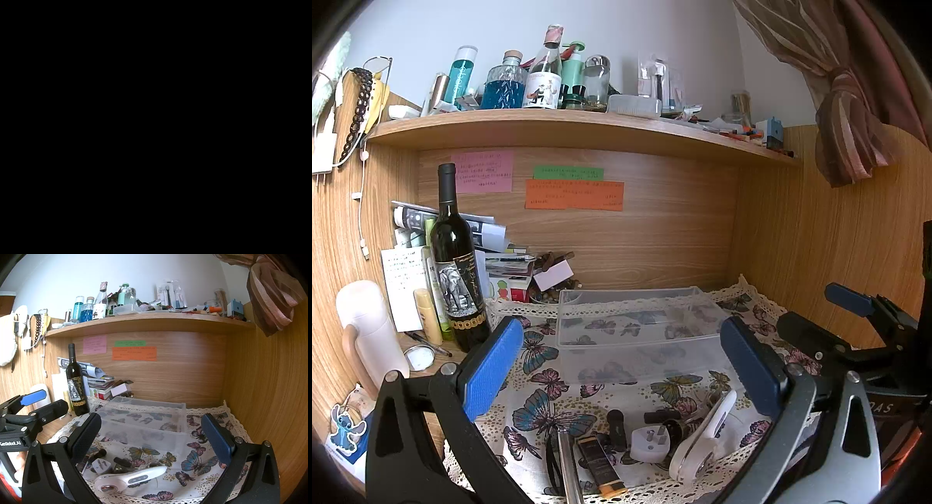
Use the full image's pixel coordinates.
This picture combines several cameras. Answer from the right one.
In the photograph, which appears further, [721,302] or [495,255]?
[721,302]

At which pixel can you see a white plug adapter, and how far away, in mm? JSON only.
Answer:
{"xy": [651, 442], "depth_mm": 172}

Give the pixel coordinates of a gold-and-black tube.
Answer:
(601, 465)

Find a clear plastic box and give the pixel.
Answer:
(638, 334)

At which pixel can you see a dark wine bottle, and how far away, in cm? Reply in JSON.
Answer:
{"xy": [458, 264], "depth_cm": 26.6}

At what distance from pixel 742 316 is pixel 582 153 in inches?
19.11

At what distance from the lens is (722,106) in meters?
0.520

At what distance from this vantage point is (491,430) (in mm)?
173

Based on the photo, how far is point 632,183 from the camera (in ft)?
1.635

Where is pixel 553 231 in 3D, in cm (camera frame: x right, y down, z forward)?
(-14.2, -3.9, 48.0)

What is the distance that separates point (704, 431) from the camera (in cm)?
17.6

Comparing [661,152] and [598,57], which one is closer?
[598,57]

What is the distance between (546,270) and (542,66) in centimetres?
34.0

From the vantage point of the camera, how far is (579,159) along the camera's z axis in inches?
17.83

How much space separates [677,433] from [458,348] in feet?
1.158

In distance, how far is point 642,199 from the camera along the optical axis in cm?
51.4

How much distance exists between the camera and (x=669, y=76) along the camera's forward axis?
0.412 m

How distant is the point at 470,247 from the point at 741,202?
1.983 ft

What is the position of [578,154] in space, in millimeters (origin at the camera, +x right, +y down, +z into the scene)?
(-89, -194, 449)

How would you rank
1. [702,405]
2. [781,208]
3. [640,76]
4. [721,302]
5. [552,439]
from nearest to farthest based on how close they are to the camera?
[552,439]
[702,405]
[640,76]
[781,208]
[721,302]

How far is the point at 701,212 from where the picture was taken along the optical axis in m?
0.562

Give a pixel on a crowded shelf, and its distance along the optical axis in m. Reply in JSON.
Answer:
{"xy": [563, 124], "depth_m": 0.259}

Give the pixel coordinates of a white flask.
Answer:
[370, 326]
